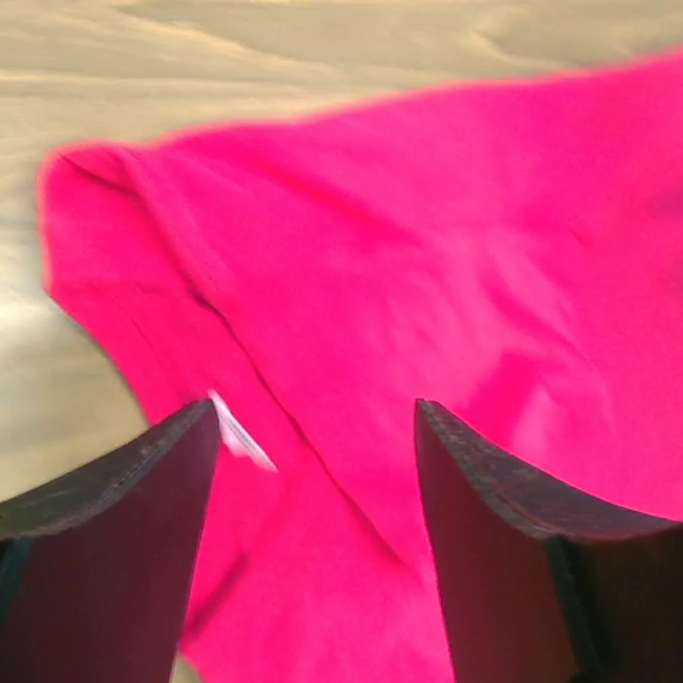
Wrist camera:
### Suppose the image is cut down the middle and the two halves trade places. Would the small white label at (236, 437) then sit in the right-hand half?
yes

### For the small white label at (236, 437) to come late in a sideways sweep across the picture, which side should the sweep start on, right or left?
right

